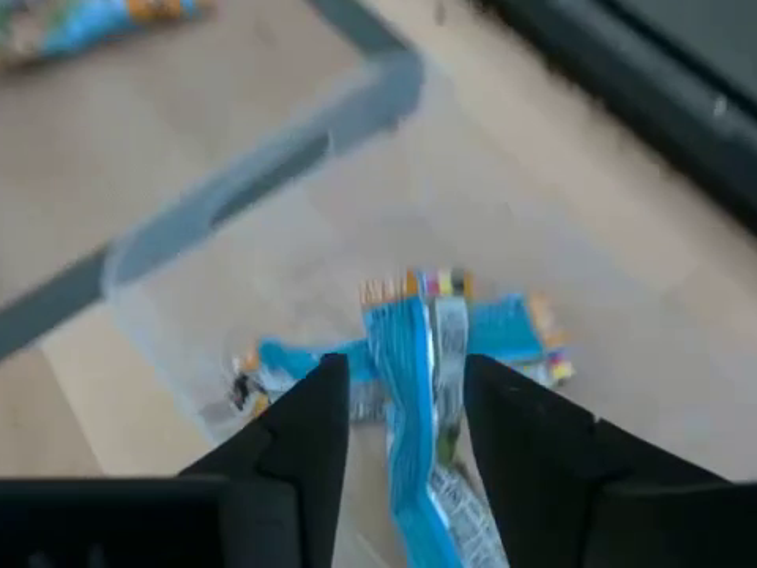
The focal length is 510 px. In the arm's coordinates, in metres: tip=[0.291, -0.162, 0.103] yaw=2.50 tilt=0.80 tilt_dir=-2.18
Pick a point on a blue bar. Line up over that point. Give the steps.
Blue bar: at (407, 393)
Going straight down, the gripper lands at: (397, 437)
Offset right in the picture ≈ 0.004 m
Offset up in the picture ≈ 0.014 m
Picture right, in the arm's axes = (cos(yaw), sin(yaw)) = (cos(2.50), sin(2.50)) = (-0.801, 0.598)
Picture up, in the arm's axes = (-sin(yaw), cos(yaw)) = (-0.598, -0.801)
Move = offset right × picture right + offset up × picture up = 0.004 × (-0.801, 0.598) + 0.014 × (-0.598, -0.801) = (-0.012, -0.009) m
New position = tip + move = (0.291, -0.162) + (-0.012, -0.009) = (0.279, -0.171) m
Distance to move = √((-0.012)² + (-0.009)²) = 0.015 m
Lined up already (within 0.02 m)? 0.015 < 0.02, so yes
